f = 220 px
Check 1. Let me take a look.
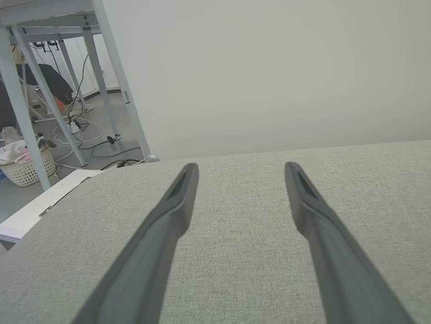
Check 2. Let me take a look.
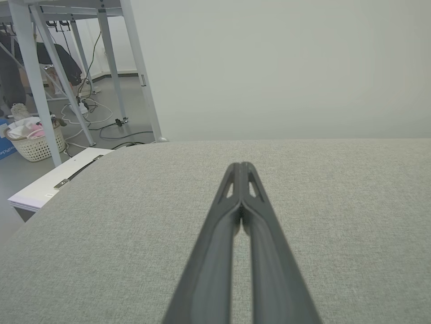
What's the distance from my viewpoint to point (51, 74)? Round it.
Approximately 90 in.
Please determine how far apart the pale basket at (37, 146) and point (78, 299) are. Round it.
Around 52 in, point to point.
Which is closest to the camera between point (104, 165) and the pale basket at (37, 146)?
I'd say point (104, 165).
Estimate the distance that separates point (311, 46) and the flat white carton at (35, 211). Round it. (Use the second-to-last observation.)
It's about 36 in.
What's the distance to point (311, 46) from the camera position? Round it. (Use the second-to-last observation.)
Approximately 20 in.
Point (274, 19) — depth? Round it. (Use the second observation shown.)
20 in, roughly.
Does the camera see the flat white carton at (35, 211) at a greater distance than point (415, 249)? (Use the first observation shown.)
Yep
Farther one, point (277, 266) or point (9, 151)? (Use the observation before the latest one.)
That would be point (9, 151).
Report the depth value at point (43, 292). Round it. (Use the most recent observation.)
Approximately 9 in.
